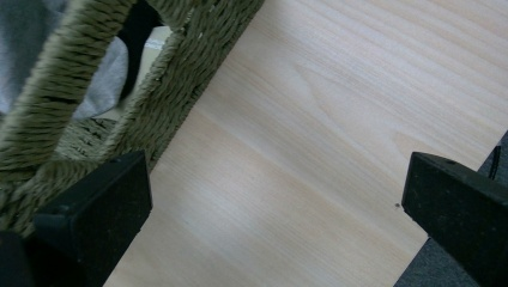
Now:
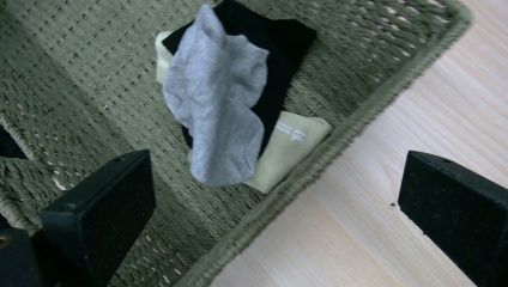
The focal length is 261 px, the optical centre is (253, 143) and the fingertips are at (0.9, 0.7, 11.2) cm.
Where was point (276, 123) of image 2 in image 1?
[146, 41]
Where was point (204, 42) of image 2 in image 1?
out of view
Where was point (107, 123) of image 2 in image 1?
out of view
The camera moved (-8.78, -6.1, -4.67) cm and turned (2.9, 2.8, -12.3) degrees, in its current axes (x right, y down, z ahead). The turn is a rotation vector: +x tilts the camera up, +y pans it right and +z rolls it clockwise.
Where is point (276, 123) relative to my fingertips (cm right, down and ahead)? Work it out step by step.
In image 1: (146, 41)
Lens distortion: small
Without the rotation = (146, 41) rotated by (-2.9, -2.8, 12.3) degrees = (156, 32)
Shift in x = 156 - 276 = -120 px
Pixels from centre = 156 - 253 = -97 px
Depth = (focal length * move right - pixels from centre * move ahead) / shift = (261 * (-8.78) - (-97) * (-4.67)) / (-120) = (-2291.58 - 452.99) / (-120) = -2744.57 / (-120) = 22.9 cm
Right of the camera = (x - centre x) * depth / focal length = (276 - 253) * 22.9 / 261 = 2.0 cm
Down from the camera = (y - centre y) * depth / focal length = (123 - 143) * 22.9 / 261 = -1.8 cm
Offset = (right, down, depth) - fingertips = (2.0, -1.8, 22.9) - (0.9, 0.7, 11.2) = (1.1, -2.5, 11.7) cm
Between the fingers? no
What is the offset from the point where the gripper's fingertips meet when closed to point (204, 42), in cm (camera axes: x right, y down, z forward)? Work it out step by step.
In image 1: out of view, so can't triangulate
Depth ≈ 15.7 cm
Right of the camera = (x - centre x) * depth / focal length = (204 - 253) * 15.7 / 261 = -2.9 cm
Down from the camera = (y - centre y) * depth / focal length = (42 - 143) * 15.7 / 261 = -6.1 cm
Offset = (right, down, depth) - fingertips = (-2.9, -6.1, 15.7) - (0.9, 0.7, 11.2) = (-3.8, -6.8, 4.5) cm
Between the fingers? no
